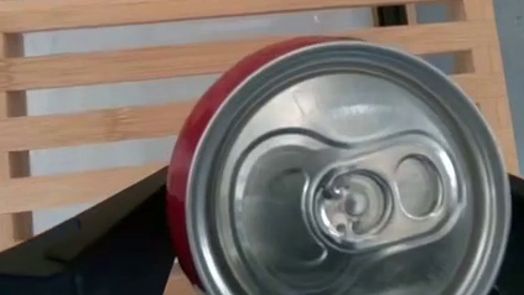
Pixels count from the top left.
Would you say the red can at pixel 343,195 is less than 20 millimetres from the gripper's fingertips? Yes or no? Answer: no
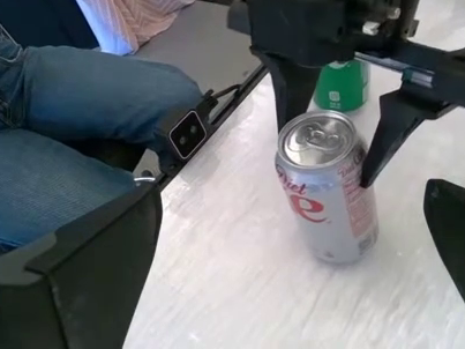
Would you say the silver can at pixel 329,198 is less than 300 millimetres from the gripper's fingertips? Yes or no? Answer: yes
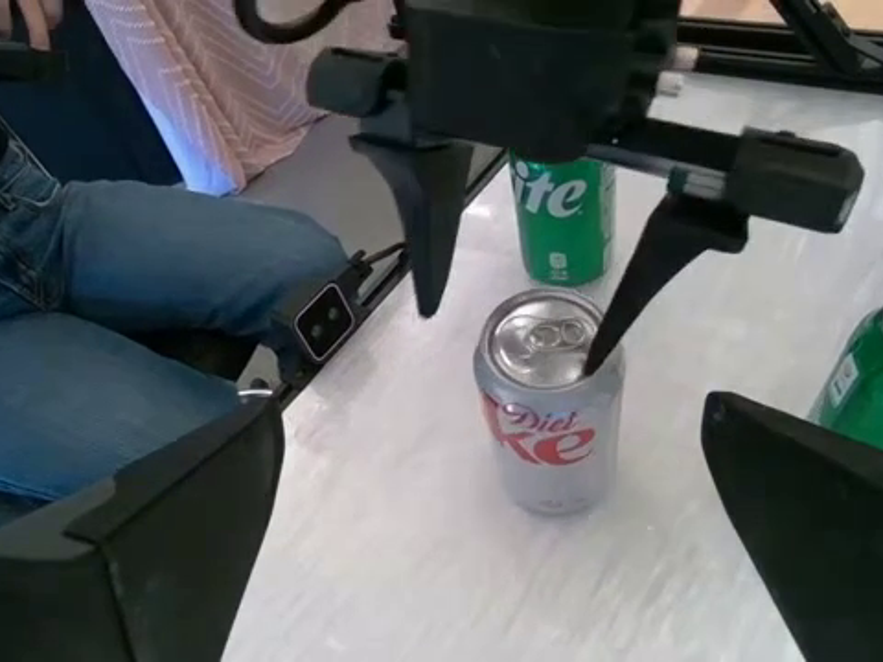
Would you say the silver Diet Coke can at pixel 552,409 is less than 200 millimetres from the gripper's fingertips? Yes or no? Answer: yes
